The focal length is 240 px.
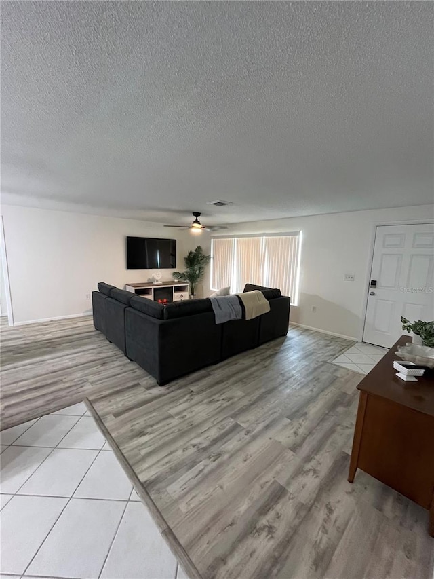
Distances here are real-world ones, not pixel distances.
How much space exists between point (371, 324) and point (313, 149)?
10.9 feet

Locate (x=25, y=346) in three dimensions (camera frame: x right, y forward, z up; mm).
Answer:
(-2894, 3555, -861)

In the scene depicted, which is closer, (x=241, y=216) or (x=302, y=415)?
(x=302, y=415)

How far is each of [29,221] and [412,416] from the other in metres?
5.90

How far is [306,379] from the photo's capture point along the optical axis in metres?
2.82

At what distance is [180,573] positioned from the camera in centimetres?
110

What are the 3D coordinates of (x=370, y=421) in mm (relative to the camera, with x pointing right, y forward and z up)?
(952, 1459, -820)

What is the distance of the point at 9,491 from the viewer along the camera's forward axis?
1453 mm

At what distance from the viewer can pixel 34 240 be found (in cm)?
451

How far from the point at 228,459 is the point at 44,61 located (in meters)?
2.47

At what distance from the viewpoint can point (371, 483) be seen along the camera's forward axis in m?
1.57

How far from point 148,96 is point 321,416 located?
8.96ft

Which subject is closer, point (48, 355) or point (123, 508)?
point (123, 508)

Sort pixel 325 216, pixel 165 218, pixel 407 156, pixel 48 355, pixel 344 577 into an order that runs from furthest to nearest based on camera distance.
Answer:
pixel 165 218, pixel 325 216, pixel 48 355, pixel 407 156, pixel 344 577

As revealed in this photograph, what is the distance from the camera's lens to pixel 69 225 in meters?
4.84

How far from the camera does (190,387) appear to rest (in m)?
2.60

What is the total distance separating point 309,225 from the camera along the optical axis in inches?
181

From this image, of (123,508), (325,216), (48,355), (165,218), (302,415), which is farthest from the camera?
(165,218)

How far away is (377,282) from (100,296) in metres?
4.57

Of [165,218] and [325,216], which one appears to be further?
[165,218]

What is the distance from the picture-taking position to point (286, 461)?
1.71 meters

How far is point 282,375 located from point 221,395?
2.91ft

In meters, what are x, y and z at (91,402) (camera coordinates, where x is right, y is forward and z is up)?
(-1.24, 2.32, -1.11)
